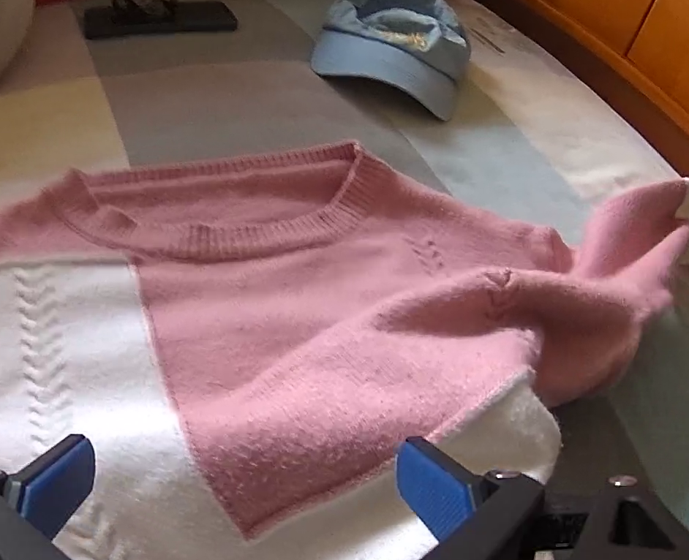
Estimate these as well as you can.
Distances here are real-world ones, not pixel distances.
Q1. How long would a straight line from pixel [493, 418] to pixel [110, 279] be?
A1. 20.6 centimeters.

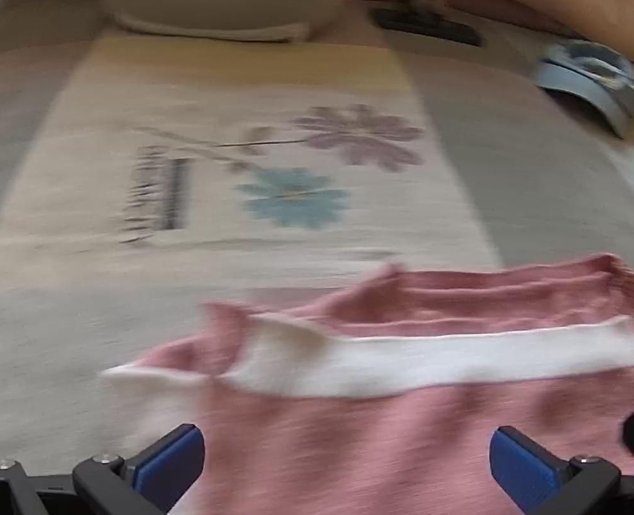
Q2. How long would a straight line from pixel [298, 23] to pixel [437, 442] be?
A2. 46.5 centimeters.

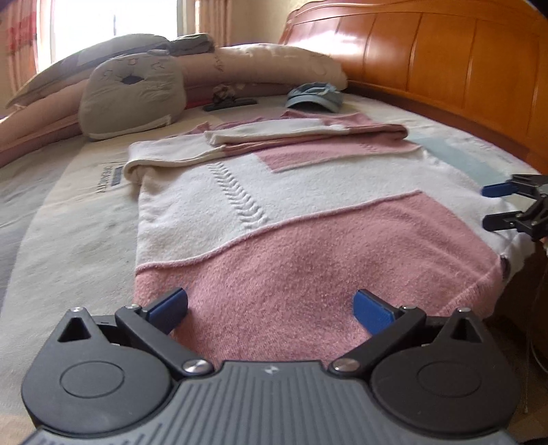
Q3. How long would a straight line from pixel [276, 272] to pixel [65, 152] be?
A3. 64.9 centimeters.

